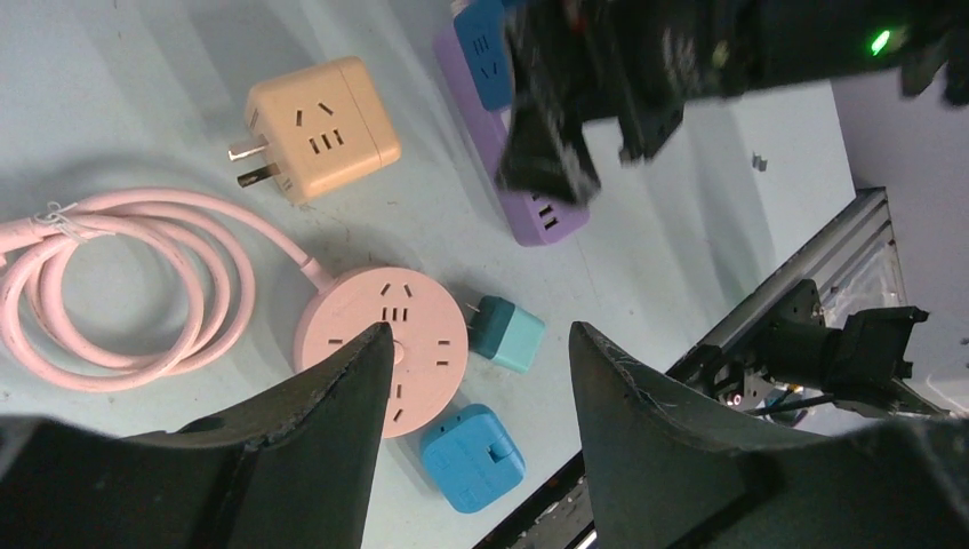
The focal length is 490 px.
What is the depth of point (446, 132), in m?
0.332
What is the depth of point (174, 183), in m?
0.255
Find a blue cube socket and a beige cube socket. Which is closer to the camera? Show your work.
Blue cube socket: pixel (472, 460), depth ≈ 32.2 cm
Beige cube socket: pixel (321, 128), depth ≈ 23.6 cm
Depths: 23.6 < 32.2
Answer: beige cube socket
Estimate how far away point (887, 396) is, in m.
0.394
